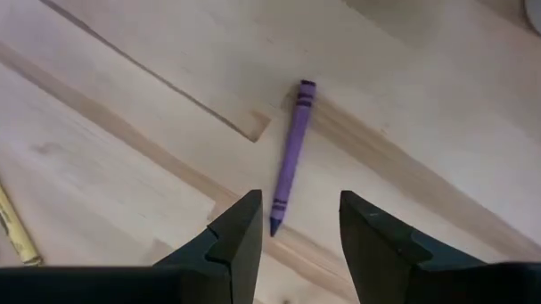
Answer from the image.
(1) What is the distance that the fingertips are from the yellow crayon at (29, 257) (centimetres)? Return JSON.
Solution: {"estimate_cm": 20}
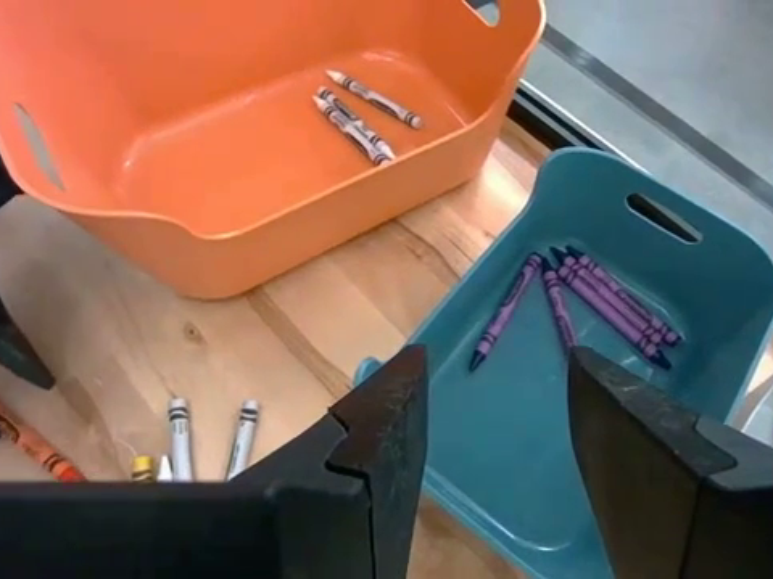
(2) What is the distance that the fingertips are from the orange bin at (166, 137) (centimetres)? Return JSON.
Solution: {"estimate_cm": 36}
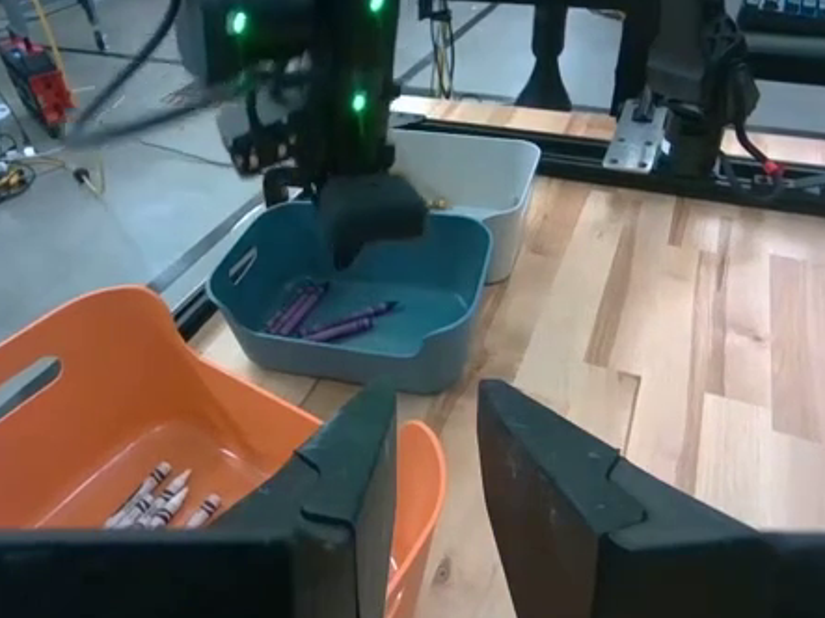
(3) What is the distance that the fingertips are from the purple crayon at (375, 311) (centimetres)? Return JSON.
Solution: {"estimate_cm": 41}
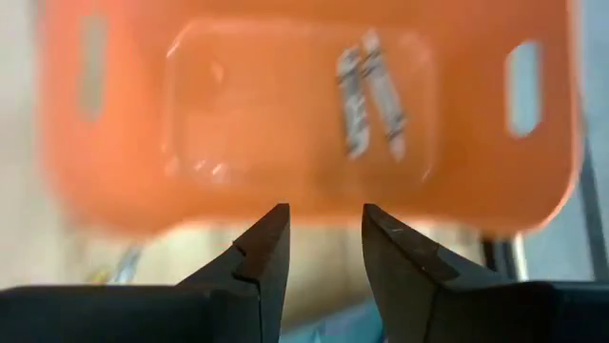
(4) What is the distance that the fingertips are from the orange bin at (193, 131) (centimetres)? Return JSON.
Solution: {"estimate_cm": 19}
